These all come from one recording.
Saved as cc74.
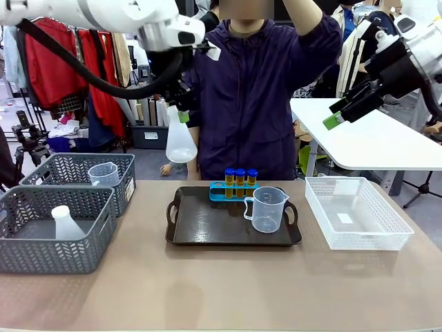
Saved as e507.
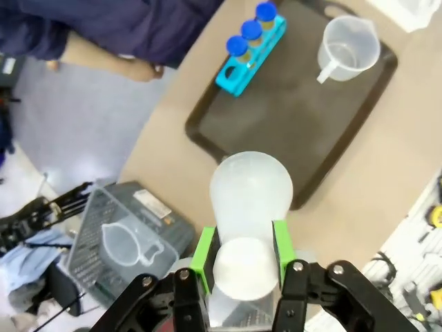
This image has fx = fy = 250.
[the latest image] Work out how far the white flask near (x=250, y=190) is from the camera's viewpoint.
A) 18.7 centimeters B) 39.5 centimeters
A)
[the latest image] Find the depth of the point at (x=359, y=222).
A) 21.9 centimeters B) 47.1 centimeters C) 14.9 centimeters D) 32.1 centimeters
B)
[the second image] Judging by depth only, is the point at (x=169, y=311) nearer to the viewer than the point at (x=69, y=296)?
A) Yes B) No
A)
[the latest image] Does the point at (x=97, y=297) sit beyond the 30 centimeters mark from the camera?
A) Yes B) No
A)
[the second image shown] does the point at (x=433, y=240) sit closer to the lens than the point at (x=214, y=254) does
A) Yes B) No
B)
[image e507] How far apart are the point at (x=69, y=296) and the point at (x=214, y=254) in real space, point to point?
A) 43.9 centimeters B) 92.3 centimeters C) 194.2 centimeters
C)
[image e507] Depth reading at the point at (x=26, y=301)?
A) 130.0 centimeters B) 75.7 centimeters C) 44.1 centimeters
A)
